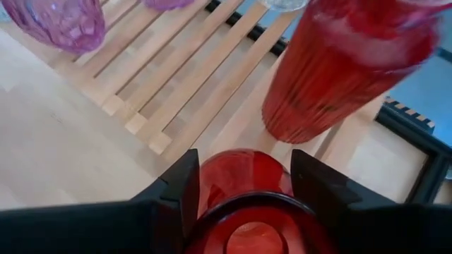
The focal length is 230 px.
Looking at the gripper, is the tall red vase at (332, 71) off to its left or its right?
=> right
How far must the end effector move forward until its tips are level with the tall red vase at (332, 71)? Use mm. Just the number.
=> 8
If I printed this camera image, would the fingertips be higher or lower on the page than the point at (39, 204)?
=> higher
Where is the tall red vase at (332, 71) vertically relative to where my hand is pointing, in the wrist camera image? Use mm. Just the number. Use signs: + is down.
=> -43
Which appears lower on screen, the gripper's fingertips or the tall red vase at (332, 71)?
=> the gripper's fingertips
